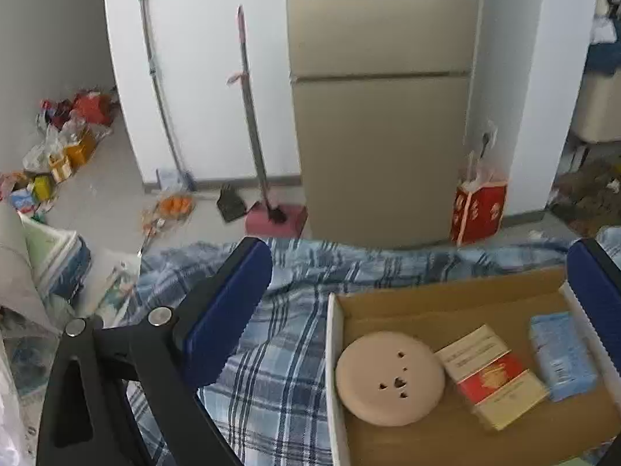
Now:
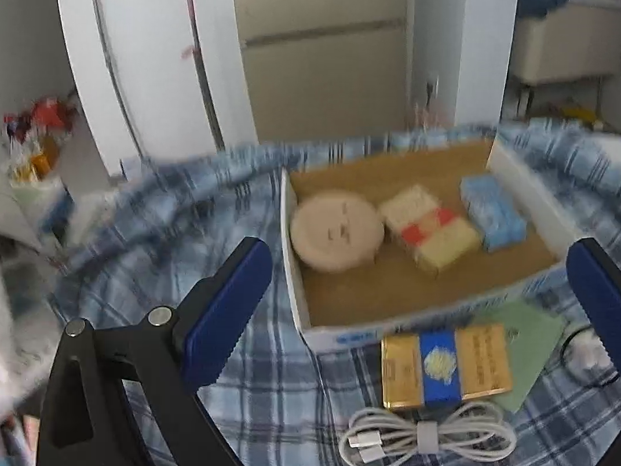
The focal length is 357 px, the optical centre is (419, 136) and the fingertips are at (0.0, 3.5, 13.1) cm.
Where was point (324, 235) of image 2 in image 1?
[375, 385]
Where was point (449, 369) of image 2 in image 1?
out of view
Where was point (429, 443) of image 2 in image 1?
out of view
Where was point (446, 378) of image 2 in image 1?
out of view
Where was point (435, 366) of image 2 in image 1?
out of view
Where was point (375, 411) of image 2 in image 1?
out of view
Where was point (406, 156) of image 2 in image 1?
[472, 281]
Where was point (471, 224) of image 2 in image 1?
[538, 376]
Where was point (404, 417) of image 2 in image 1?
out of view
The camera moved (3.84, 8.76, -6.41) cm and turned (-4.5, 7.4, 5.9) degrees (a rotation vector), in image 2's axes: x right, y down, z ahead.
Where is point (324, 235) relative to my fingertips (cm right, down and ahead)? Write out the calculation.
Same point in image 1: (375, 385)
Lens distortion: too large to triangulate
Depth ≈ 28.9 cm
Right of the camera ≈ -8.2 cm
Down from the camera ≈ 8.4 cm
From the fingertips = (right, down, depth) - fingertips = (-8.2, 8.4, 28.9) - (0.0, 3.5, 13.1) = (-8.2, 4.9, 15.8) cm
Between the fingers? no
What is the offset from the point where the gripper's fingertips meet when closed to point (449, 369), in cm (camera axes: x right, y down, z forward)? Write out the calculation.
Same point in image 1: out of view, so can't triangulate
Depth ≈ 20.2 cm
Right of the camera ≈ 2.0 cm
Down from the camera ≈ 15.6 cm
From the fingertips = (right, down, depth) - fingertips = (2.0, 15.6, 20.2) - (0.0, 3.5, 13.1) = (2.0, 12.1, 7.1) cm
Between the fingers? no
